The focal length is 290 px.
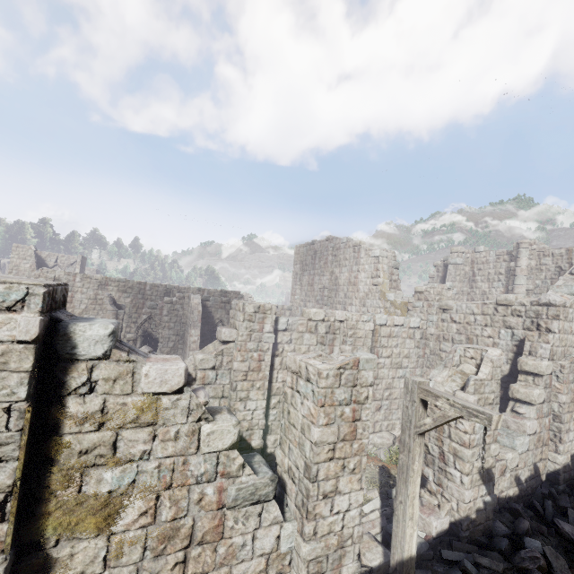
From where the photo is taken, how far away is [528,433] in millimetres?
9133

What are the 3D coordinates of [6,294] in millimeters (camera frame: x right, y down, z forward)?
(-3126, 85, 3201)

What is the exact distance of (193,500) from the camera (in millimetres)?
4453

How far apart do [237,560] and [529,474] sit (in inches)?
385

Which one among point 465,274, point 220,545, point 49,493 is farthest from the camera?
point 465,274

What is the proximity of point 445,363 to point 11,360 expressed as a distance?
983cm

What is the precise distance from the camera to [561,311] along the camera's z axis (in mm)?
10312

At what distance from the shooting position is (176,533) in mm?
4340

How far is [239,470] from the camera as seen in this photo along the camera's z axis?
15.8 feet

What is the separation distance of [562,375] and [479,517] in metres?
5.82

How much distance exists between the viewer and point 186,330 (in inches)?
842

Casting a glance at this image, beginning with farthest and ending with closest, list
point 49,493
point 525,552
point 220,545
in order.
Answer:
1. point 525,552
2. point 220,545
3. point 49,493

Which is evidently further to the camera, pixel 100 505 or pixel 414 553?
pixel 414 553

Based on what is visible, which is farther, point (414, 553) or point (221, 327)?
point (221, 327)

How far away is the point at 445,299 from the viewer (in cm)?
1462

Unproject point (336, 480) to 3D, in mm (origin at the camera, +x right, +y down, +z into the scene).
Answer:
(925, 3591, 5332)

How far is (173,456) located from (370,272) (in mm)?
16849

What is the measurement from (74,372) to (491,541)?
10.5 metres

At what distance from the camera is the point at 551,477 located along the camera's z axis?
31.8 ft

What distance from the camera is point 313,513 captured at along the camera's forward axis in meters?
5.10

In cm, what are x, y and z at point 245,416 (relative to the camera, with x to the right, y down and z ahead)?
(-141, 439, 973)

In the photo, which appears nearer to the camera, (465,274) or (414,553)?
(414,553)

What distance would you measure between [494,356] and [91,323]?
30.1ft
